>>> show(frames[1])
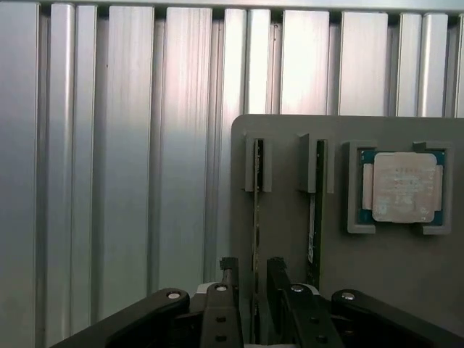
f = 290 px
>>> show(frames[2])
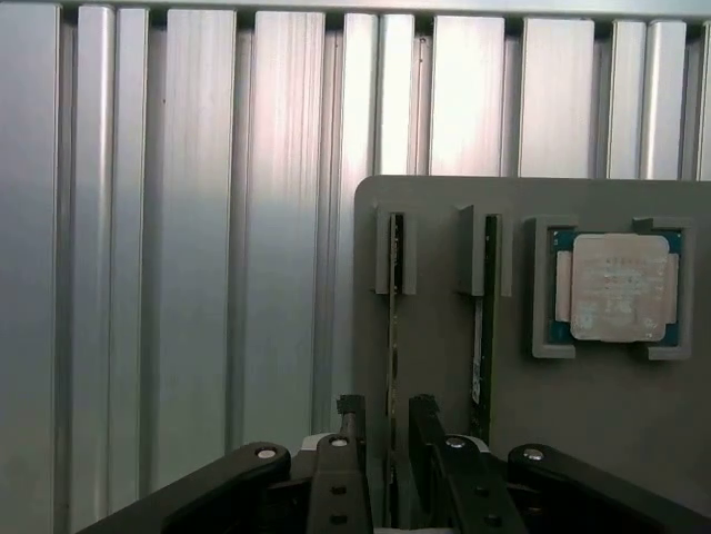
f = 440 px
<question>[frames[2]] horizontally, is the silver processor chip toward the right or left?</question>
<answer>right</answer>
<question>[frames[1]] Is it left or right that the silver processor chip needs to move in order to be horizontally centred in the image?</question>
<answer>left</answer>
